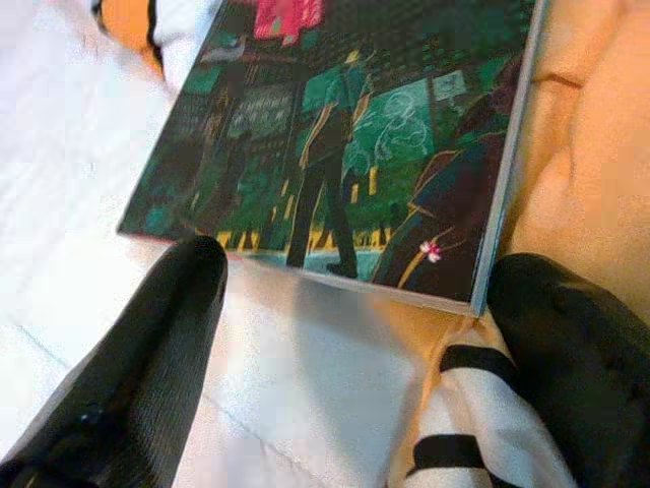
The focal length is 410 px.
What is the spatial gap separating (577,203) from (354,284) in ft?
0.164

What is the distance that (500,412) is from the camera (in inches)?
2.78

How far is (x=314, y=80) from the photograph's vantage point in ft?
0.434

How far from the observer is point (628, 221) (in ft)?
0.255

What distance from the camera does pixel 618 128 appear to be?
78 mm

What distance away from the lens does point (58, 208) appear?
214 millimetres

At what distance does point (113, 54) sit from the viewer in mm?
250

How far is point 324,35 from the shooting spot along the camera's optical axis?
13.9 centimetres

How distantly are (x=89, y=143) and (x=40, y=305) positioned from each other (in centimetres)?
9.0

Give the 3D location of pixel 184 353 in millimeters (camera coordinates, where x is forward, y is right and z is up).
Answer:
(73, -25, -20)

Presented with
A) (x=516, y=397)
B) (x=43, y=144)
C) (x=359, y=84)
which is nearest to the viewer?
(x=516, y=397)

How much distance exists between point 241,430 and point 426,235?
0.084 m

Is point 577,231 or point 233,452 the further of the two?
point 233,452

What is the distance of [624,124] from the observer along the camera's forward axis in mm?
78

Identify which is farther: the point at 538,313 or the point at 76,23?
the point at 76,23

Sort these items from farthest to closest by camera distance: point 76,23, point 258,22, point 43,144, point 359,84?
point 76,23 > point 43,144 > point 258,22 > point 359,84

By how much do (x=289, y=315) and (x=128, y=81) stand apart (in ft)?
0.589

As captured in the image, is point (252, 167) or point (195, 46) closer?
point (252, 167)

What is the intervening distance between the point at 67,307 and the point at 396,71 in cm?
17.0

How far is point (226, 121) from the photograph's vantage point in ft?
0.493

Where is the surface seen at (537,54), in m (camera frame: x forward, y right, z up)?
(0.097, 0.051, 0.044)

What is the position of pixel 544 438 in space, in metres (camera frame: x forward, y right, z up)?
(0.069, 0.037, -0.034)

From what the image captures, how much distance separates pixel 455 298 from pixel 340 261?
29 millimetres
